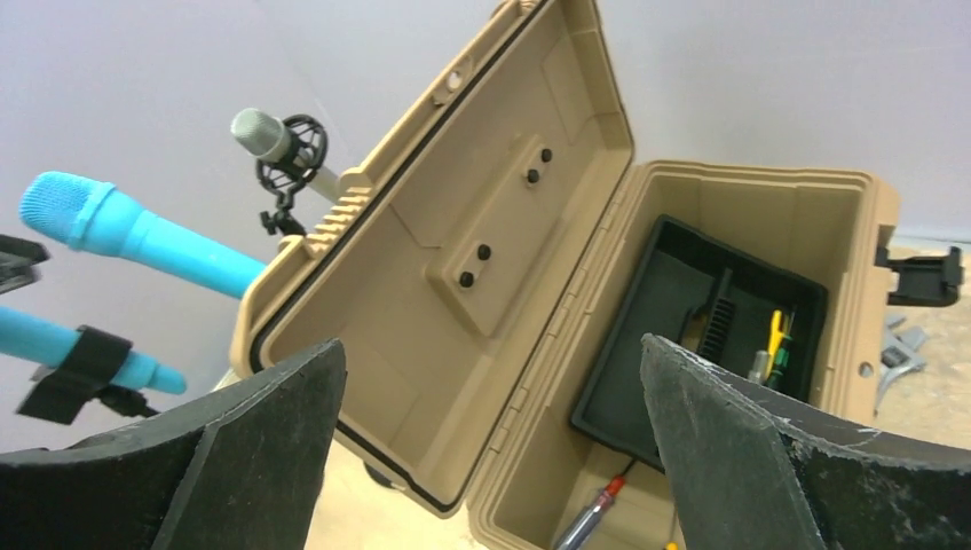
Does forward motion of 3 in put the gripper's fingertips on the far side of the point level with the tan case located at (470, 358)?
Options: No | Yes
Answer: No
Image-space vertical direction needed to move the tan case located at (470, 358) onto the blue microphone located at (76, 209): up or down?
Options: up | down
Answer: up
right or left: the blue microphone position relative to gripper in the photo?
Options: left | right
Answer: left
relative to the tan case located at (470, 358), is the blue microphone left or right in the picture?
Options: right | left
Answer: left
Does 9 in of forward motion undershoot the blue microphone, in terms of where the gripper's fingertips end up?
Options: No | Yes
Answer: No
